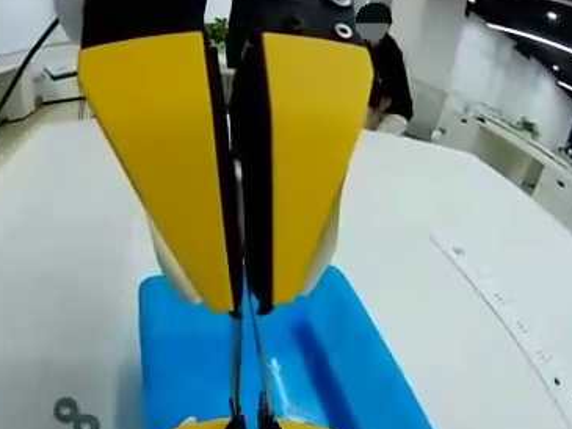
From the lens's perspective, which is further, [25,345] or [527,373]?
[527,373]

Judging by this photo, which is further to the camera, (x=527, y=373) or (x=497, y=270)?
(x=497, y=270)

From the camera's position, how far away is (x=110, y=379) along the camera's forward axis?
0.512ft

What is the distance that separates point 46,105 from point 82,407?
15.355 feet

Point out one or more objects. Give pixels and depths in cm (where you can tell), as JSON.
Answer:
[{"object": "tweezers", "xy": [237, 360]}, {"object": "blue container", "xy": [380, 407], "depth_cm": 14.5}]

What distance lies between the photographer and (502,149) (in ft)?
8.537

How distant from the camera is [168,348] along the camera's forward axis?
6.90 inches

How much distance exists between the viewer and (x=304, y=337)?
21.3 centimetres

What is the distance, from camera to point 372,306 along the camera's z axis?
259mm

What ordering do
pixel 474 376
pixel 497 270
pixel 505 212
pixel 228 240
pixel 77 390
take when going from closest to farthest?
pixel 228 240 < pixel 77 390 < pixel 474 376 < pixel 497 270 < pixel 505 212

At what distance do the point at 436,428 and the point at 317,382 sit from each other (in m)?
0.089

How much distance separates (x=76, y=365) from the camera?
0.514 ft

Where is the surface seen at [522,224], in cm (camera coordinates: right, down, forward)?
(47.3, -0.3, 54.0)

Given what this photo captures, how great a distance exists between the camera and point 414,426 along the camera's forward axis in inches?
4.76

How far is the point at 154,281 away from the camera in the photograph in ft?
0.543

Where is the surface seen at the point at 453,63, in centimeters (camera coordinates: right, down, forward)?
(225.9, -212.2, 373.9)

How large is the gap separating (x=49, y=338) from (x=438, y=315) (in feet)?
1.018

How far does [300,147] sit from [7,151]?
10.446 ft
